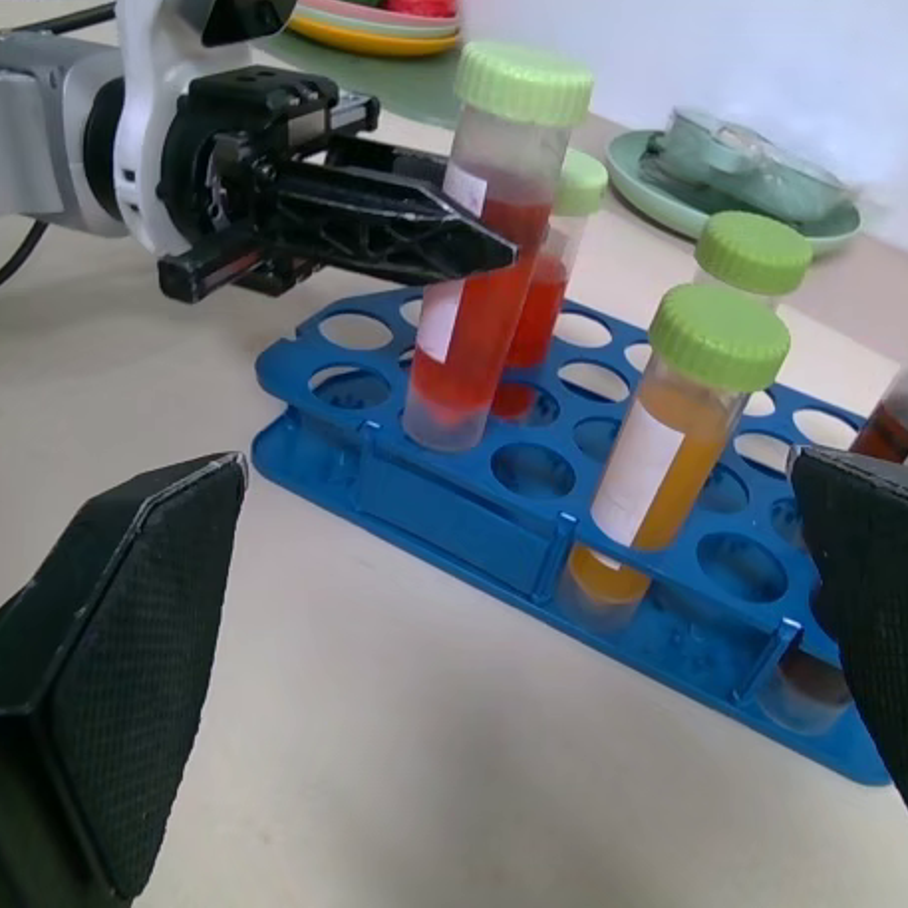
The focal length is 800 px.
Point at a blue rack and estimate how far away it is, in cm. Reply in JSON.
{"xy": [491, 515], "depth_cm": 25.4}
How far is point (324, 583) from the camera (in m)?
0.263
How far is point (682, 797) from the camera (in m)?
0.226
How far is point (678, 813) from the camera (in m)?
0.223
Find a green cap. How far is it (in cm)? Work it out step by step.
Pixel: (714, 332)
Opposite edges: (658, 312), (781, 363)
Span in pixels = √((781 - 658)² + (363 - 312)²) = 133 px
Actual span ≈ 3.3 cm
Depth = focal length × actual span / span in pixels = 800 × 3.3 / 133 = 19.8 cm
